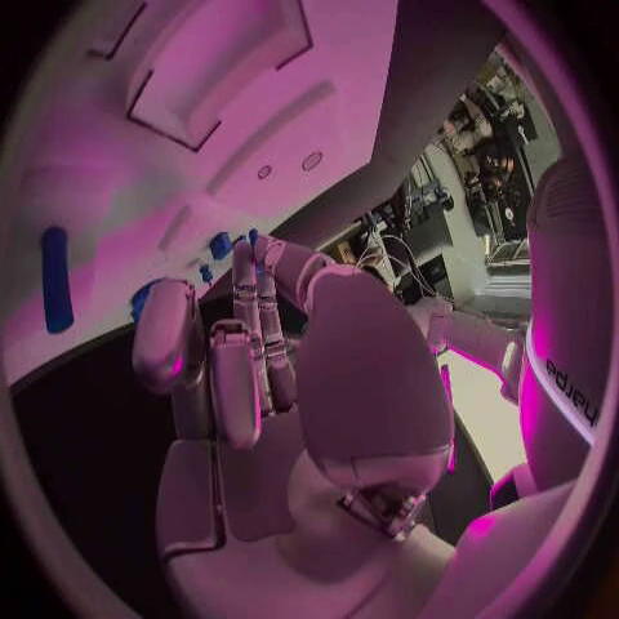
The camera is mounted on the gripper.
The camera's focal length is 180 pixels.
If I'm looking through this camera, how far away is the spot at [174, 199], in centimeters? approx. 9.3 centimeters
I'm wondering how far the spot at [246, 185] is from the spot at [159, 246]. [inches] approx. 3.6 inches
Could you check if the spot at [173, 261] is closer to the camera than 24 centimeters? yes
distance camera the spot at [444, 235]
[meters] approx. 1.116 meters
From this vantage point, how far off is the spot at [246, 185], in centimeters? approx. 12.9 centimeters
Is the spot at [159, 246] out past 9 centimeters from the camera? yes
